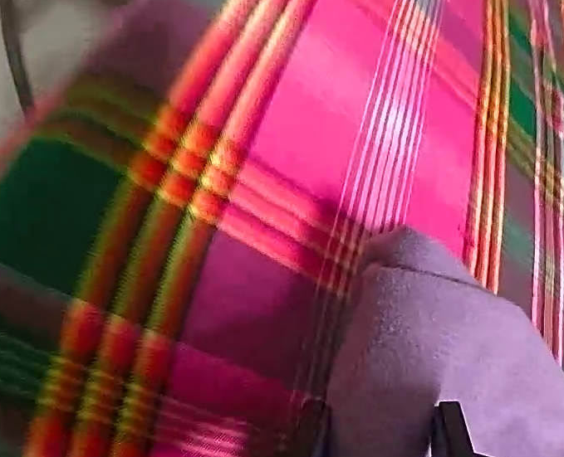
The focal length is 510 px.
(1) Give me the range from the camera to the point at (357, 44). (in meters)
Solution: 0.209
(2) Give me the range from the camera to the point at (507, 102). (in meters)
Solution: 0.288
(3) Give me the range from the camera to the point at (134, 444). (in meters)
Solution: 0.115
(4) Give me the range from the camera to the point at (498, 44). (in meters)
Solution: 0.305
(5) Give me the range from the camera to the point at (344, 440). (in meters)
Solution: 0.127
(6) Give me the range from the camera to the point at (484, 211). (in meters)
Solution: 0.239
